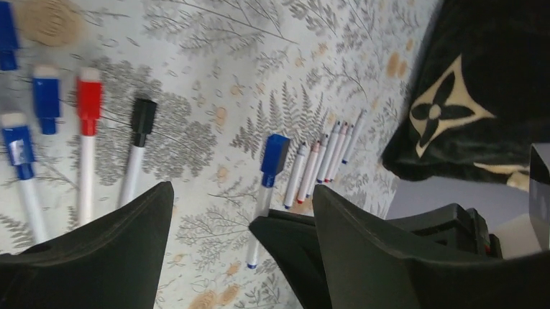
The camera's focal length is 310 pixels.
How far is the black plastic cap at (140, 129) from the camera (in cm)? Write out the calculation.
Real size ≈ 3.5 cm
Opposite edges: (137, 146), (146, 99)
Apparent size = sqrt((146 - 137)^2 + (146 - 99)^2) = 48 px
Distance = focal length * real size / apparent size = 310 * 3.5 / 48 = 22.6 cm
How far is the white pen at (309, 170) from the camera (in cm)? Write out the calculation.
Real size ≈ 8.5 cm
Opposite edges: (300, 202), (318, 140)
Apparent size = sqrt((318 - 300)^2 + (202 - 140)^2) = 65 px
Distance = focal length * real size / apparent size = 310 * 8.5 / 65 = 40.5 cm
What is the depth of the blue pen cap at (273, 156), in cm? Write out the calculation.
Real size ≈ 3.4 cm
Opposite edges: (266, 186), (280, 135)
Apparent size = sqrt((280 - 266)^2 + (186 - 135)^2) = 53 px
Distance = focal length * real size / apparent size = 310 * 3.4 / 53 = 19.9 cm
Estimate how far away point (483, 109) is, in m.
0.465
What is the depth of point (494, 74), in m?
0.449
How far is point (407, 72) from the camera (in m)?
0.523
